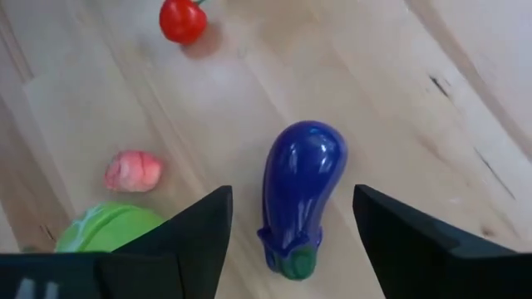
Query: Which has the larger depth value, the red tomato or the green cabbage?
Result: The more distant is the red tomato.
Query: Can I get the width of the purple-blue eggplant?
Result: Close to 2.9 cm.
Query: Give the true size of the purple-blue eggplant along its longest axis.
Result: Around 7.1 cm long.
Query: What's the camera's distance to the purple-blue eggplant?
Result: 11.4 cm, roughly.
